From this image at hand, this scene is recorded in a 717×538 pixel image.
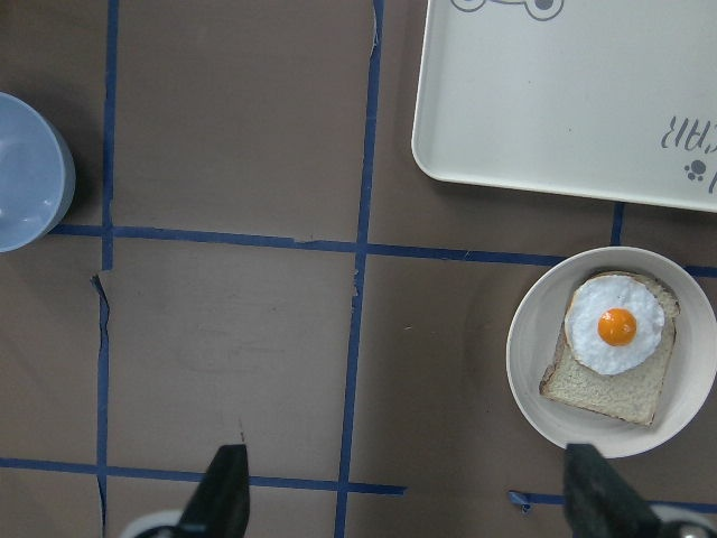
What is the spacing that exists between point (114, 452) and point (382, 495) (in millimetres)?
268

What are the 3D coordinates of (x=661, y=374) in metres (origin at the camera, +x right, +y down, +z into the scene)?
(0.283, 0.098, 0.489)

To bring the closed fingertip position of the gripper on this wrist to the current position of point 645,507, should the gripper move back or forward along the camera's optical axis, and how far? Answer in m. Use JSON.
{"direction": "back", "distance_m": 0.048}

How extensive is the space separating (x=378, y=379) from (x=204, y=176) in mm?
254

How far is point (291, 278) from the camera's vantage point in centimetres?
49.5

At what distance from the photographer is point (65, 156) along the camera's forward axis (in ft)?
1.47

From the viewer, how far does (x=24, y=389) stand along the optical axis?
1.653 ft

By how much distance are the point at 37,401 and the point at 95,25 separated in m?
0.36

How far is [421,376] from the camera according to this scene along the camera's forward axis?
19.92 inches

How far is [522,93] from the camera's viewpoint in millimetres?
478

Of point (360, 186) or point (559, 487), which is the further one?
point (559, 487)

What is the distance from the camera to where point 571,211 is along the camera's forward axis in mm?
491

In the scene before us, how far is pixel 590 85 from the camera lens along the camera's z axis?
0.48 metres

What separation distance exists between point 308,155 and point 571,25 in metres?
0.27

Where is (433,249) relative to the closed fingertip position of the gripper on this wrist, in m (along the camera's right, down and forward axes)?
(0.056, -0.078, 0.334)

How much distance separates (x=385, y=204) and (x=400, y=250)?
0.05m

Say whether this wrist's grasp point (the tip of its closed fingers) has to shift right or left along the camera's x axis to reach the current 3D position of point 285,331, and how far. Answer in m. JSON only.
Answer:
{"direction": "left", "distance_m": 0.086}

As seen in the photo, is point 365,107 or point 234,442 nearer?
point 365,107

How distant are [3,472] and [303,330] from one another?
33.1cm

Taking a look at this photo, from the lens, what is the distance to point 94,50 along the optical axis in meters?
0.47

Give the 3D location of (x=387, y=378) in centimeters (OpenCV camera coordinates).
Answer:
(2.5, 10.4, 50.6)

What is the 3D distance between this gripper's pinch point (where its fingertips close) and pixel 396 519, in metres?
0.41

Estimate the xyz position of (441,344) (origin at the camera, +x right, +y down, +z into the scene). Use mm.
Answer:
(78, 71, 503)

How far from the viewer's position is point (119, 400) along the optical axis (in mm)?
506
